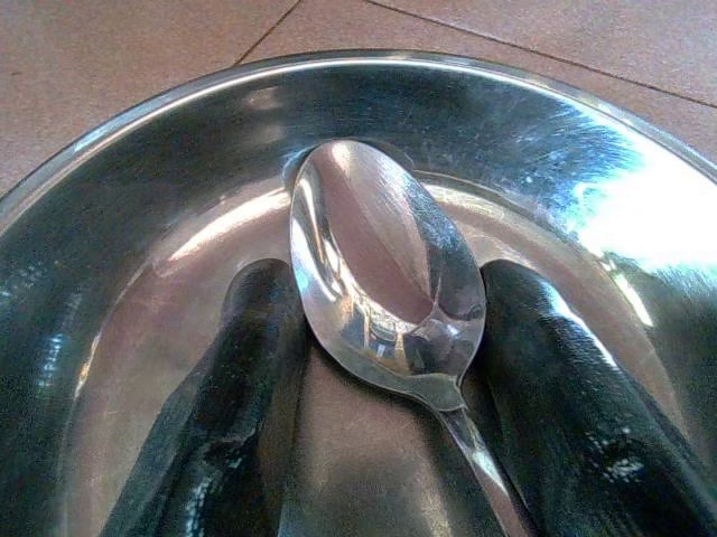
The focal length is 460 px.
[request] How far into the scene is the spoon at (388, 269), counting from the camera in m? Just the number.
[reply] 0.100
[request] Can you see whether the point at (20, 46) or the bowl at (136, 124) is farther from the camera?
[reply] point at (20, 46)
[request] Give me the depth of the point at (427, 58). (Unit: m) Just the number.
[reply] 0.122
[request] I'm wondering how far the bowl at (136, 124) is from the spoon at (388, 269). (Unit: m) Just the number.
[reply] 0.067
